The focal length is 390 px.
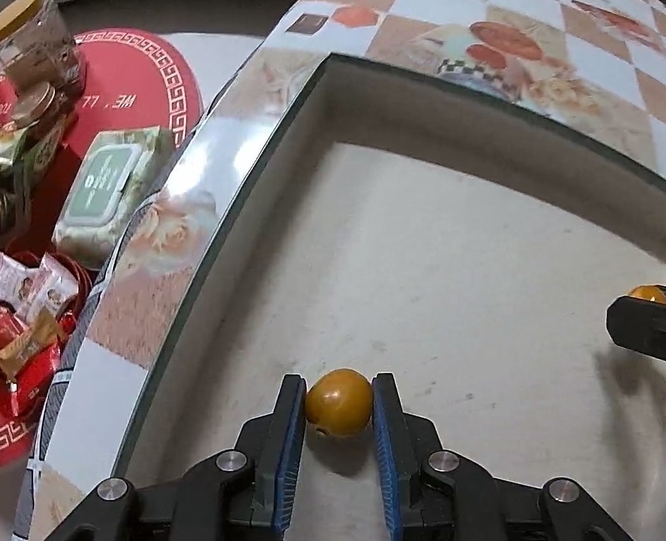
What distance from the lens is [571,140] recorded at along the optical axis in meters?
0.148

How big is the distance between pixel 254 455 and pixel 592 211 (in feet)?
0.608

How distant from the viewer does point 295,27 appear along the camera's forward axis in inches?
8.68

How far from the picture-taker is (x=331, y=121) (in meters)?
0.185

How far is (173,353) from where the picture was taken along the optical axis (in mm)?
119

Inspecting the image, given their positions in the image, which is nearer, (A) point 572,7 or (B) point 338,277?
(B) point 338,277

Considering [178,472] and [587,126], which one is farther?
[587,126]

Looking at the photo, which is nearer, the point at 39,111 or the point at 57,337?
the point at 57,337

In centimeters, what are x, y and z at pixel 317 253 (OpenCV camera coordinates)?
(-0.6, -0.7, 15.7)

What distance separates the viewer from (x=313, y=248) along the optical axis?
6.22 inches

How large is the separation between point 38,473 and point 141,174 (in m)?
0.292

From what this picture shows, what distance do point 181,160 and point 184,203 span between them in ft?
0.088

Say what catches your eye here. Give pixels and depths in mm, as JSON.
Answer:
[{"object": "small round orange-yellow fruit", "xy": [338, 402], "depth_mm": 109}, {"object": "shallow grey cardboard tray", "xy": [495, 104], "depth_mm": 152}]

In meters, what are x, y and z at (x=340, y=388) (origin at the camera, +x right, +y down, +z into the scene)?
(0.002, 0.034, 0.111)

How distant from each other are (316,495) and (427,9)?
296mm

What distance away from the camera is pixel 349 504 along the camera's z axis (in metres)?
0.119

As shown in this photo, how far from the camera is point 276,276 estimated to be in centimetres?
15.3

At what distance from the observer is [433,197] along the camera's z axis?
0.550ft
